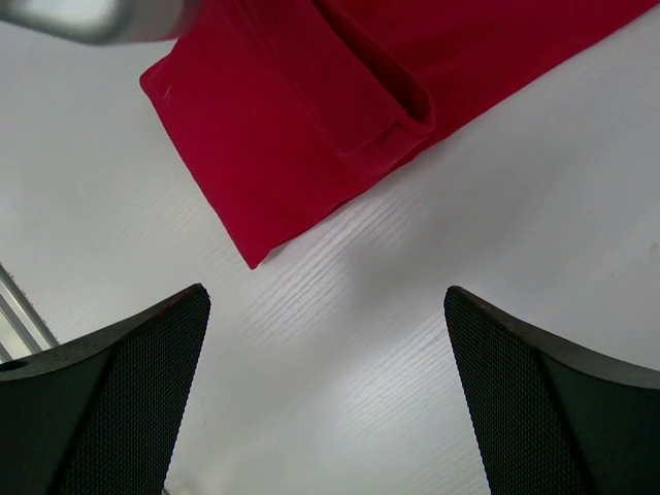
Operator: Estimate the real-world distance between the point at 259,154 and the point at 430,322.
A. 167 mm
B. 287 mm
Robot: A
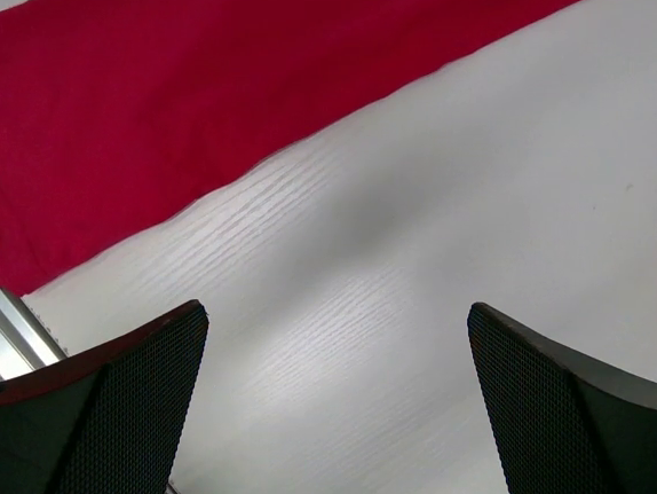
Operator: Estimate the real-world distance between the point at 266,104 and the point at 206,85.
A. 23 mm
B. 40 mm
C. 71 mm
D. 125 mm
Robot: B
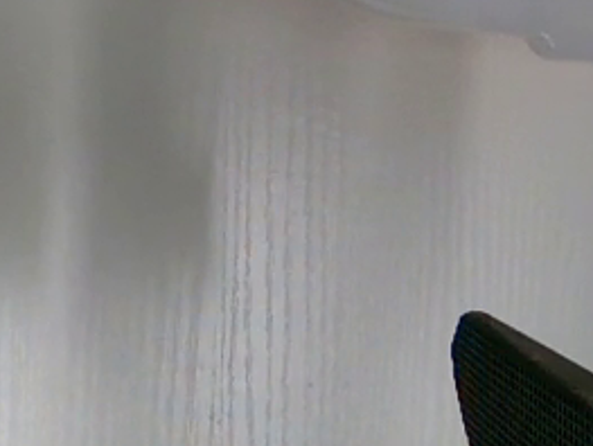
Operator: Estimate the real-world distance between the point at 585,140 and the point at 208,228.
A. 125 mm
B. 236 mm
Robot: A
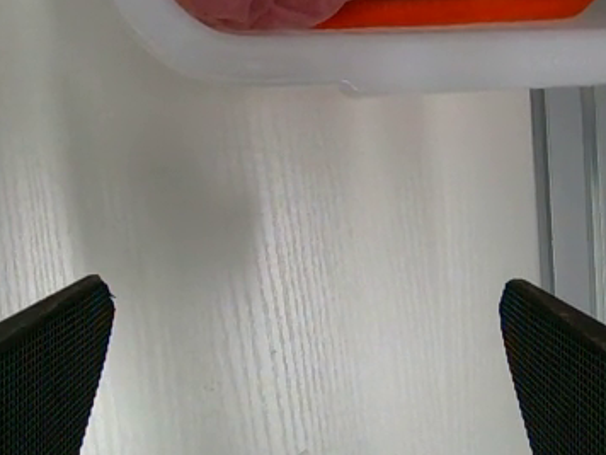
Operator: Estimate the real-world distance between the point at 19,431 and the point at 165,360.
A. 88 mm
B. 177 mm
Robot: B
